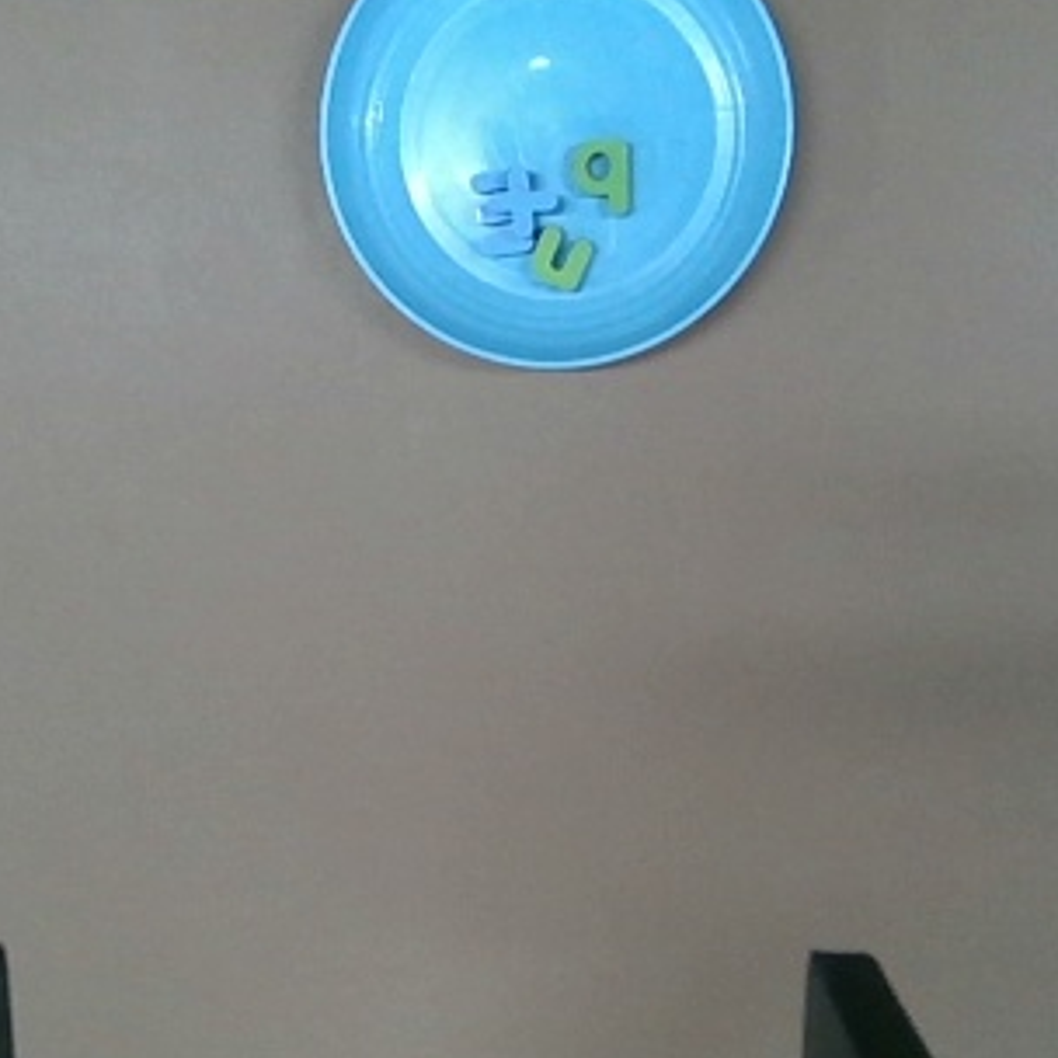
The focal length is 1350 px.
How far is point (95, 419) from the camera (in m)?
0.62
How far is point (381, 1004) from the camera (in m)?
0.66
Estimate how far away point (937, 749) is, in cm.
61.9
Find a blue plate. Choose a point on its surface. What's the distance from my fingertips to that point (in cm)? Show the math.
Where the fingertips would meet: pixel (406, 1029), depth ≈ 16.4 cm
Blue plate: pixel (555, 123), depth ≈ 58.5 cm
Forward = object depth - fingertip depth = 58.5 - 16.4 = 42.1 cm
Right of the fingertips ≈ 3.8 cm
Down from the fingertips ≈ -23.4 cm
Straight-line distance = sqrt(forward^2 + right^2 + down^2) = sqrt(42.1^2 + 3.8^2 + (-23.4)^2) = 48.3 cm
